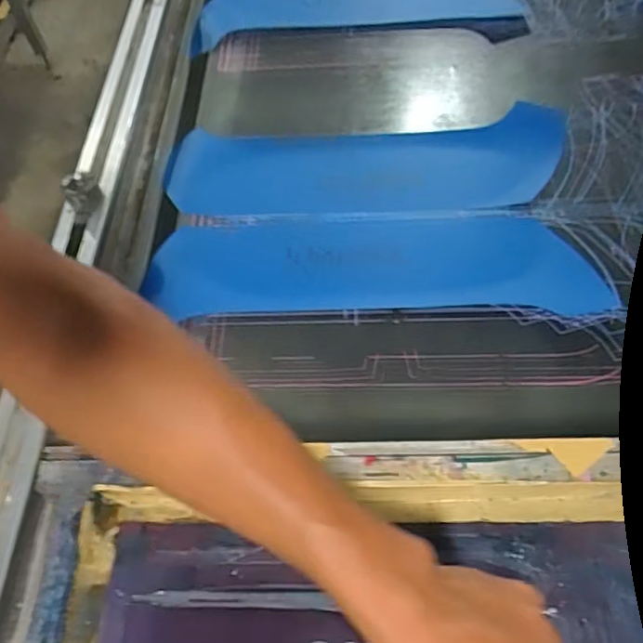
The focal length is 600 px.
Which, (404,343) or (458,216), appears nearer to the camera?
(404,343)

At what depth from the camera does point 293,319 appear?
0.615 metres

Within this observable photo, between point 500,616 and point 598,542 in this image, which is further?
point 598,542

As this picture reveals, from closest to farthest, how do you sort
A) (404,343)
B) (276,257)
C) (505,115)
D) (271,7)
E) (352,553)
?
(352,553), (404,343), (276,257), (505,115), (271,7)

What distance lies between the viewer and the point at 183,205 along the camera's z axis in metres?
0.715

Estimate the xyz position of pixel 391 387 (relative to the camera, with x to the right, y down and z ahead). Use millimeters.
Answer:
(67, 63, 576)

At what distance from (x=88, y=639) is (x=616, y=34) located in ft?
3.173

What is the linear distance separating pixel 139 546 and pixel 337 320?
277 millimetres

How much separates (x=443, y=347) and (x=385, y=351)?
0.187 feet

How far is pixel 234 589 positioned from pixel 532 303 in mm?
386

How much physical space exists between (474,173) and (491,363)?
248 millimetres

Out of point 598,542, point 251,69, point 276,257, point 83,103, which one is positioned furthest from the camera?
point 83,103

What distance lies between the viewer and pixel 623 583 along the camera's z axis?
466 mm

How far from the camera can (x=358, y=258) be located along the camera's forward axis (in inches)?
25.50

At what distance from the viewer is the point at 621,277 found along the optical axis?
24.29 inches

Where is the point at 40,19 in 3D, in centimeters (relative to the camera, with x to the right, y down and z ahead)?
(-95.1, -102.3, 202.6)

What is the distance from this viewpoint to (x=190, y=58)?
0.878 metres

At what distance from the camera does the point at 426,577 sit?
31.5cm

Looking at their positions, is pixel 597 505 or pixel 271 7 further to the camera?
pixel 271 7

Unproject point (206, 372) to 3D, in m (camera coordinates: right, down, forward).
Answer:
(-0.060, 0.027, 0.314)

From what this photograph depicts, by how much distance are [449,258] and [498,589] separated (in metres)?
0.376

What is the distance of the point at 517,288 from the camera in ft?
1.997

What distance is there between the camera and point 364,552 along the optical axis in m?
0.305
